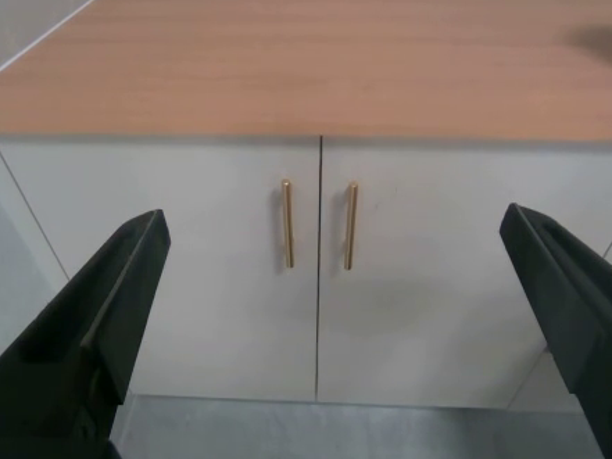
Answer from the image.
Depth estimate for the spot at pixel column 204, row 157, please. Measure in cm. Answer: That's 55.2 centimetres.
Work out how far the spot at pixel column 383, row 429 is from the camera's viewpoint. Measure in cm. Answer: About 102.3 centimetres.
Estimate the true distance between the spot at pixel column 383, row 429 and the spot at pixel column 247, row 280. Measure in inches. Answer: Somewhere around 22.2 inches.
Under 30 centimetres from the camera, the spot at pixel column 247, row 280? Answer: no
